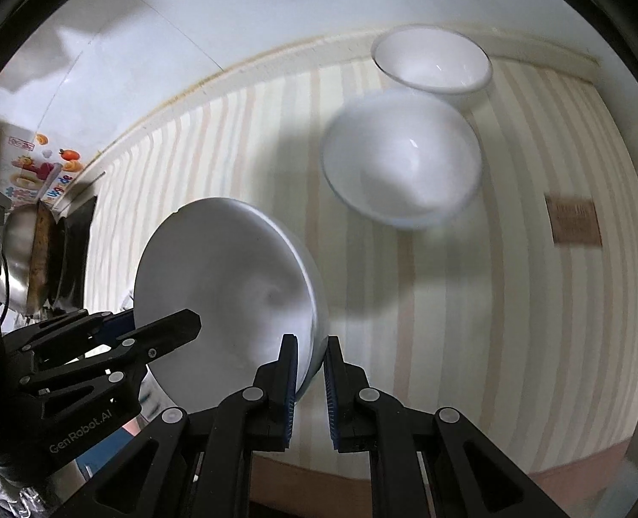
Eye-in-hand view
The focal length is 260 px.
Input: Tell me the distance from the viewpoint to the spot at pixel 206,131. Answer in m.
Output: 0.318 metres.
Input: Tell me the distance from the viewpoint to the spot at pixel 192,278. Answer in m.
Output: 0.151 metres.
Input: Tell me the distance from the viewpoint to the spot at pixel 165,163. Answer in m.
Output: 0.342 metres.
